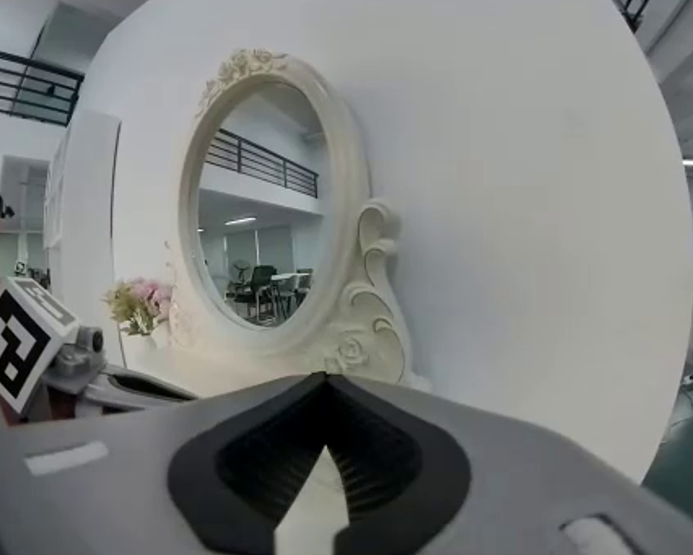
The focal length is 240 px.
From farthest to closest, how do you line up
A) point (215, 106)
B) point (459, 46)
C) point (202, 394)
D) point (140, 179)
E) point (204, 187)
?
point (140, 179) > point (204, 187) > point (215, 106) > point (202, 394) > point (459, 46)

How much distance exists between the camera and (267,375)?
487 millimetres

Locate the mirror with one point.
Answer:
(270, 238)

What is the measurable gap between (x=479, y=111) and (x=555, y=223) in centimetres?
21.4

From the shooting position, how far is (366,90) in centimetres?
38.1

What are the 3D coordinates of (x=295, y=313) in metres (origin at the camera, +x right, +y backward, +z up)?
(-0.090, -0.426, -0.064)

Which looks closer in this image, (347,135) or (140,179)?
(347,135)

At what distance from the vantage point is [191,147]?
0.52 meters

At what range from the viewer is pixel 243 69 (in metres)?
0.41

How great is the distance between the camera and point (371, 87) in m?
0.38

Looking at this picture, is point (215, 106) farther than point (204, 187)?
No

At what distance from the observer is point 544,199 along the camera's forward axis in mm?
315

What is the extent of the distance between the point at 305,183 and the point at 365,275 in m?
0.21

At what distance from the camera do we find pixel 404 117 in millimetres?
368

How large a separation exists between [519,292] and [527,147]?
0.744 feet

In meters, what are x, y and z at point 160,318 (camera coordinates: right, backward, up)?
(-0.556, -0.624, -0.131)

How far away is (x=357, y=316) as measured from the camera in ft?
1.28

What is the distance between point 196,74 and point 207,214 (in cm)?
50.6
